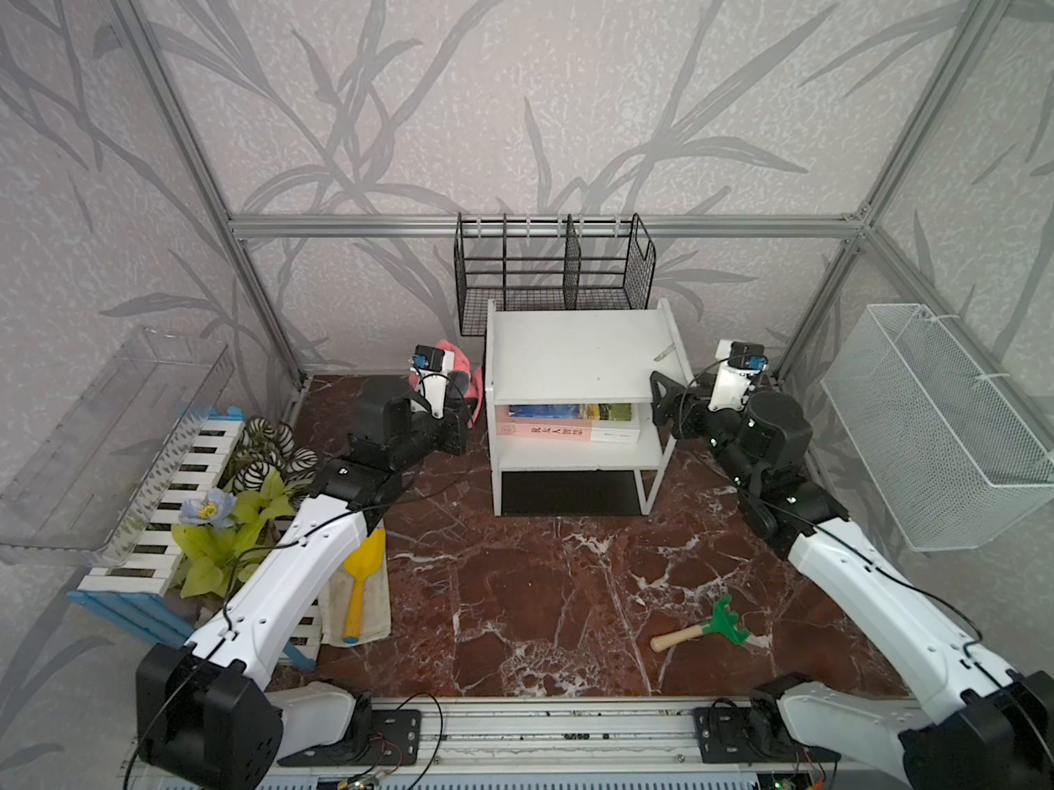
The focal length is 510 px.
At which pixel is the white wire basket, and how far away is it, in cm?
(932, 464), 80.4 cm
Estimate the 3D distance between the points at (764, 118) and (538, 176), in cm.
38.6
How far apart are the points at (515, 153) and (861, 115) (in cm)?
57.6
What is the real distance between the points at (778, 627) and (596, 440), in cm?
43.6
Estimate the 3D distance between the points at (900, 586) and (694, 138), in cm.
75.2
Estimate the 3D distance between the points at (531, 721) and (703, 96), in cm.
102.5
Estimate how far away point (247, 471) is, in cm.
71.1
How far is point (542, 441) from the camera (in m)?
0.89
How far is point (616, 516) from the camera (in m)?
0.99
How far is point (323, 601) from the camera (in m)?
0.83
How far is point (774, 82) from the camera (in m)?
0.81
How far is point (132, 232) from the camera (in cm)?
75.7
